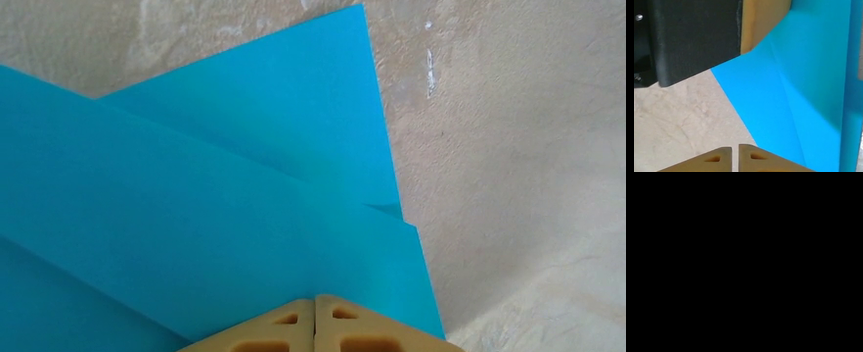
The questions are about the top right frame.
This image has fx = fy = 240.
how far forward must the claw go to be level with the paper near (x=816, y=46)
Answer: 0.039 metres.
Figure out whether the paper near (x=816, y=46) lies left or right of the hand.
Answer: Right.
